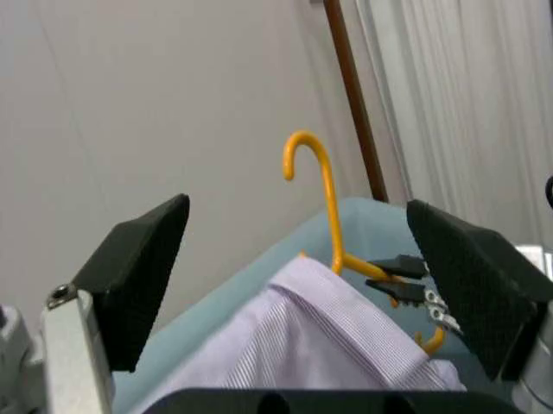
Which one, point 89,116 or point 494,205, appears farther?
point 494,205

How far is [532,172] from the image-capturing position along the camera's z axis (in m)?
0.969

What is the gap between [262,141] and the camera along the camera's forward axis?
79.0 centimetres

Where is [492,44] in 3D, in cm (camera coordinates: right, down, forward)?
(71.3, -40.1, 90.6)

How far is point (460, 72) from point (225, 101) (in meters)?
0.859

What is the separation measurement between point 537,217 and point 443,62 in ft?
1.770

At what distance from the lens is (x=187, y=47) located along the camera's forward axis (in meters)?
0.689

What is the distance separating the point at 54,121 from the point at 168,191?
228 mm

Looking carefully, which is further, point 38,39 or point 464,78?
point 464,78

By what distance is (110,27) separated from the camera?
0.592 meters

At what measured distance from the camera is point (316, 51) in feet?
3.162

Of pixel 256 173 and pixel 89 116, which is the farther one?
pixel 256 173

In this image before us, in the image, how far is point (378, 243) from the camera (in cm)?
77.6

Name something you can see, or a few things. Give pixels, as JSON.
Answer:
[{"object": "shirt collar", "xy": [346, 333]}]

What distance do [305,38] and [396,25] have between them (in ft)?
1.379

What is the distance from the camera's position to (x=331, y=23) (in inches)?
38.70

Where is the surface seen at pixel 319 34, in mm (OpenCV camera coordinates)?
(157, -458, 979)

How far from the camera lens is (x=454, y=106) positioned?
3.474 ft
